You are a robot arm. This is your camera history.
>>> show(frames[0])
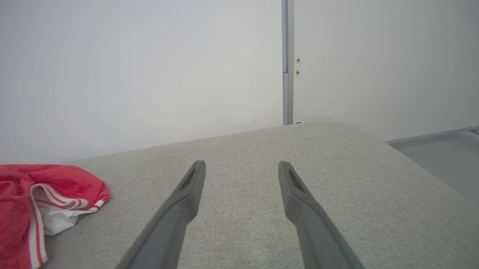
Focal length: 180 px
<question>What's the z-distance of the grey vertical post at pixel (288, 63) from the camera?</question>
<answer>about 58.3 cm</answer>
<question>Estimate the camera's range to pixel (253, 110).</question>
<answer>about 60.3 cm</answer>
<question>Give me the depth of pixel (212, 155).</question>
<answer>about 35.7 cm</answer>
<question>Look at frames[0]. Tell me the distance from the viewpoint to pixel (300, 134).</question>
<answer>about 40.4 cm</answer>
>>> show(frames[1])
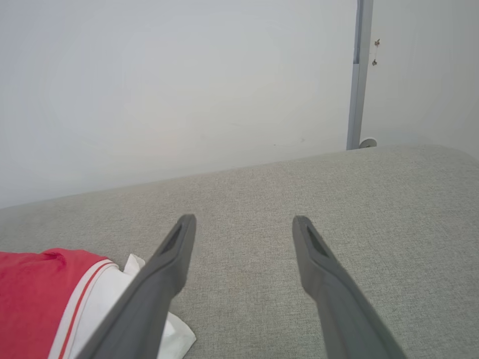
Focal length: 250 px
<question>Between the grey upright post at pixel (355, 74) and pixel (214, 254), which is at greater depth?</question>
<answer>the grey upright post at pixel (355, 74)</answer>
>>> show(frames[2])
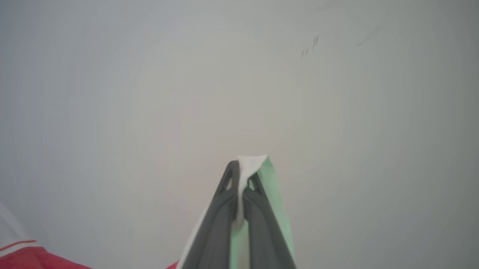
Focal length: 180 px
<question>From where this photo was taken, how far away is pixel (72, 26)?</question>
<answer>about 38.0 cm</answer>
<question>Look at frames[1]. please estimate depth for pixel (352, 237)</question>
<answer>about 25.5 cm</answer>
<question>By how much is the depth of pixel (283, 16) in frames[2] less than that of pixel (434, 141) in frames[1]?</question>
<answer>34.6 cm</answer>
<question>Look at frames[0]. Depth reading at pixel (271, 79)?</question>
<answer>about 56.9 cm</answer>
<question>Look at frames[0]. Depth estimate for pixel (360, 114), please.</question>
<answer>about 73.6 cm</answer>
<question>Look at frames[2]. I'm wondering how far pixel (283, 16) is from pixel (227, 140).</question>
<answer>about 21.5 cm</answer>
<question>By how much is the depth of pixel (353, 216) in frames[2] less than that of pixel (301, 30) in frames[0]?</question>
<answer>27.2 cm</answer>
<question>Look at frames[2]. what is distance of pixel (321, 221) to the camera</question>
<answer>about 31.5 cm</answer>
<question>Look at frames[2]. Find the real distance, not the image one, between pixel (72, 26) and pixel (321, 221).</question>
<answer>about 63.1 cm</answer>
